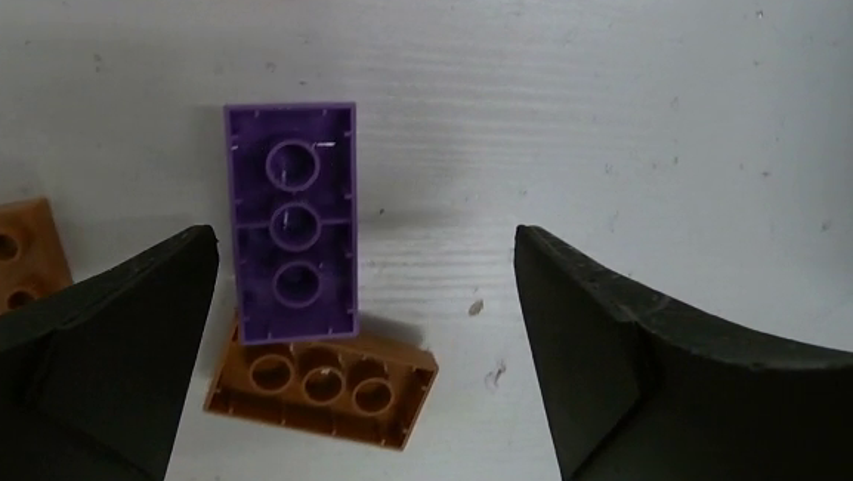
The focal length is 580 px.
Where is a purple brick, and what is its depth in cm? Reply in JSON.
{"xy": [293, 156], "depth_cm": 14.4}
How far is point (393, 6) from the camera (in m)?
0.157
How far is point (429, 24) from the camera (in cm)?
16.0
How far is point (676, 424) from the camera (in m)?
0.069
